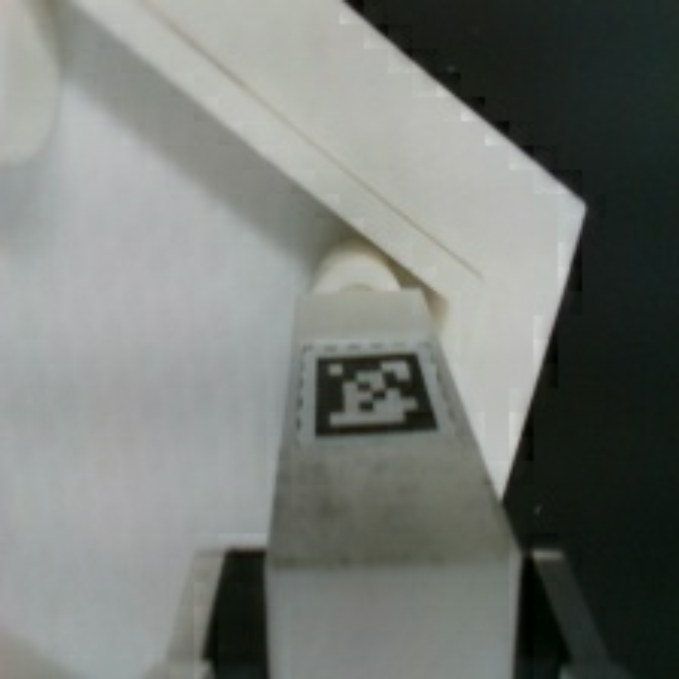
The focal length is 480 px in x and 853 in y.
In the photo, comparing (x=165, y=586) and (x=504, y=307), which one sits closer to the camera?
(x=504, y=307)

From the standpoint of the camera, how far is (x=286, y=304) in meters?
0.154

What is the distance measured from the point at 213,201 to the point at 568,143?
11.1 cm

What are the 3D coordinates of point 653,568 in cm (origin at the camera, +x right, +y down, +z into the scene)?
(10.8, 4.6, 16.7)

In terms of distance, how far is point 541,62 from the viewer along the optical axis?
147mm

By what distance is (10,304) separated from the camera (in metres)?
0.155

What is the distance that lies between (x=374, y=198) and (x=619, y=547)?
115mm

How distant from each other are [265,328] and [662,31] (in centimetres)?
13.4

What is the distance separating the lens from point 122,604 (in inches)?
6.60

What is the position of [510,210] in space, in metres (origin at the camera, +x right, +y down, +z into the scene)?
(0.043, -0.018, 0.125)

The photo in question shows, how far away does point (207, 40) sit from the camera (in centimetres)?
11.9

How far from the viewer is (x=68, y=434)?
0.526 ft

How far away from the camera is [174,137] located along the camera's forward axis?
0.148 meters

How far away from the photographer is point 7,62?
124 millimetres

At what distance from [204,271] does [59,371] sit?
0.052 metres

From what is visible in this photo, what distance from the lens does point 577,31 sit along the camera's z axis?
146 millimetres

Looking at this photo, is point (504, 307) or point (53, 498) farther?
point (53, 498)

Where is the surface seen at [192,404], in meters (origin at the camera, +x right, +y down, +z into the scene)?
(-0.050, 0.013, 0.159)

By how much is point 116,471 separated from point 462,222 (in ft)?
0.397

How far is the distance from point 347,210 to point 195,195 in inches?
2.14
